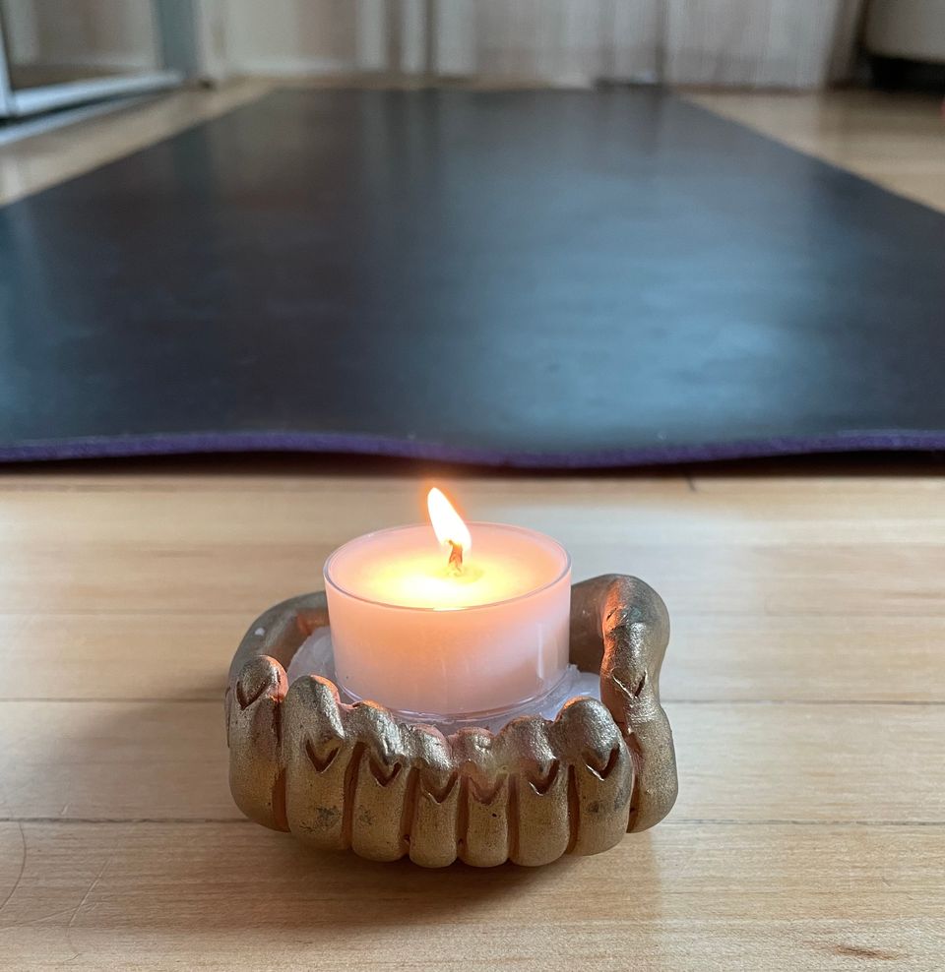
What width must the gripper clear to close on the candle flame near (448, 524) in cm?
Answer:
0.5
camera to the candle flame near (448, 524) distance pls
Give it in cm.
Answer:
27.3
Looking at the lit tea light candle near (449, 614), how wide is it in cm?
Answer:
3.8
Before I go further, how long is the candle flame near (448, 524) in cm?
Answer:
1.3
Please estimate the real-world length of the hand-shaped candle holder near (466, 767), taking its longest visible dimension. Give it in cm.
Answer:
6.5
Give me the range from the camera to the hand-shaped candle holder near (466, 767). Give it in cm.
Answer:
24.5
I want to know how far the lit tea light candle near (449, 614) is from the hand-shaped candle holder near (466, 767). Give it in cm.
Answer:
2.4
